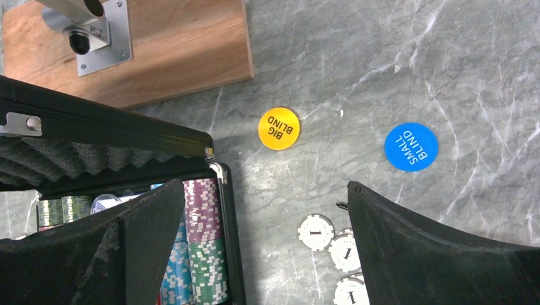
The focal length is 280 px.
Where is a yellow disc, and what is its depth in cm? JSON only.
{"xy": [278, 128], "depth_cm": 32.3}
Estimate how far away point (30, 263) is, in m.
0.056
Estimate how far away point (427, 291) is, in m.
0.069
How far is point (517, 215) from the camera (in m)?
0.255
